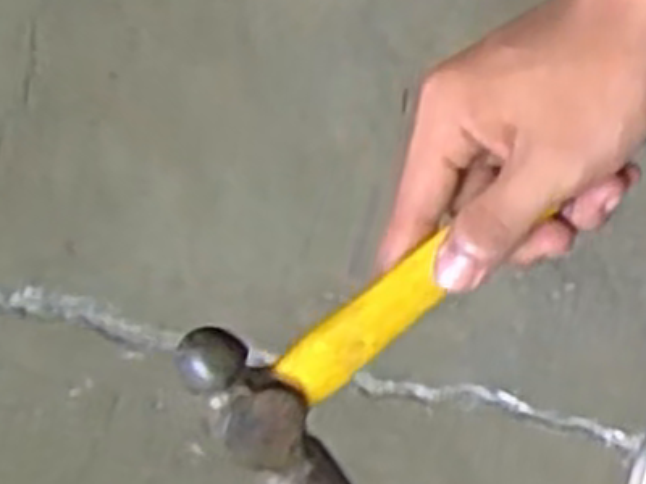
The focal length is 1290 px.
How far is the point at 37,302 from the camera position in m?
1.049

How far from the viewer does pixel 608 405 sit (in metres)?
1.015

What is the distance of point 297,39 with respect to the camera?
120.5 centimetres

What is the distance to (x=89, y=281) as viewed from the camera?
106.0 centimetres

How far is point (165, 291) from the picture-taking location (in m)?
1.058

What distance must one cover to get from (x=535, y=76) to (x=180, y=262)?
26.26 inches

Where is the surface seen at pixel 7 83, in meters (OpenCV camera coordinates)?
(-0.269, -0.137, 1.147)

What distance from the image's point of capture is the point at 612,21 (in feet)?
1.418

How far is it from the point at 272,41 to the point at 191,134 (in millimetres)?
131

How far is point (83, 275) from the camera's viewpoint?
3.487 feet

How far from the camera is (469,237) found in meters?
0.462

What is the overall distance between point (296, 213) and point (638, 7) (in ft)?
2.314

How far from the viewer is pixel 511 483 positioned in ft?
3.247

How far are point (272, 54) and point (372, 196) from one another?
17.2 centimetres

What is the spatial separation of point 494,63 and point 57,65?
768mm

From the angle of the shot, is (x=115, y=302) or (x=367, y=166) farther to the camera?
(x=367, y=166)

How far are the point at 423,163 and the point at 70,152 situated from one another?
69.5cm

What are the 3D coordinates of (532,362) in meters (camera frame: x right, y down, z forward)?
(0.170, 0.098, 1.035)

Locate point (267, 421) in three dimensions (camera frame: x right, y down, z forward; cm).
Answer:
(-1.9, 6.3, 45.2)
